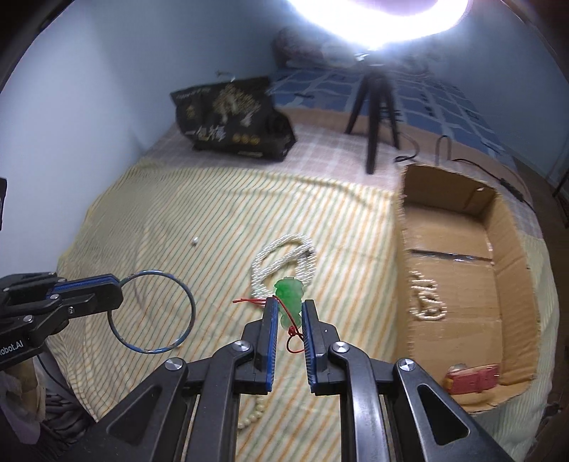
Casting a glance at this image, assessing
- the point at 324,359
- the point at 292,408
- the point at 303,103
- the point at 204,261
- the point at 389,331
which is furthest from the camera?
the point at 303,103

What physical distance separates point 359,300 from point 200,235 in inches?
8.57

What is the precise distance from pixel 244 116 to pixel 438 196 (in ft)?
1.038

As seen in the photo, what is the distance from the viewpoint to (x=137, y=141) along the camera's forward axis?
430mm

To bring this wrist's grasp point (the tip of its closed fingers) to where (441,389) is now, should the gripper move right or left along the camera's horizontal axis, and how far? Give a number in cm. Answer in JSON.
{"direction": "right", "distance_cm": 5.3}

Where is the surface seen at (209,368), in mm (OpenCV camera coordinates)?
(-27, 43, 65)

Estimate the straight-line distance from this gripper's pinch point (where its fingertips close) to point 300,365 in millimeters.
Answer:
95

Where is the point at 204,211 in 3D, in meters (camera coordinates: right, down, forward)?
(-0.121, -0.052, 0.305)

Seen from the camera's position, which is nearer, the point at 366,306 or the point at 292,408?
the point at 292,408

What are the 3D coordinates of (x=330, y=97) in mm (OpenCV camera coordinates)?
(130, -440, 527)

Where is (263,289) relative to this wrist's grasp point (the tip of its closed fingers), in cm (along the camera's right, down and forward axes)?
(-2.5, 0.9, 9.8)

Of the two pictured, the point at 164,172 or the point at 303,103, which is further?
the point at 303,103

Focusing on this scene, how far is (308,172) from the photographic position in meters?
0.326

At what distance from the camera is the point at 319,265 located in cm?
24.0

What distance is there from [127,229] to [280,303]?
1.105 feet

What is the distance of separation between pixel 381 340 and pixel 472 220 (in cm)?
22.6

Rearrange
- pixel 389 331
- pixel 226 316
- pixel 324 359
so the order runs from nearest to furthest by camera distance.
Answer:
pixel 324 359, pixel 389 331, pixel 226 316

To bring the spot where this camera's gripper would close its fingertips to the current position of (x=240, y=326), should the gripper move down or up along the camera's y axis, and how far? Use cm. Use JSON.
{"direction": "down", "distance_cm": 4.5}

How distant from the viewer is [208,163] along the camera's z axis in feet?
1.232

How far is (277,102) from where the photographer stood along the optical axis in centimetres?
53.9

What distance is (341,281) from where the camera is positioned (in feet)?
0.738

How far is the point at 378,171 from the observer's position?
317 mm

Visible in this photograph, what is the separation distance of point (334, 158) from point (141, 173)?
41.8 centimetres

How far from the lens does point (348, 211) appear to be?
272 mm

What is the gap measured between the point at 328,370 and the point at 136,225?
37.0 cm

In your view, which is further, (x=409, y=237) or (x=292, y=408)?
(x=409, y=237)

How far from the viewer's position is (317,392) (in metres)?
0.067
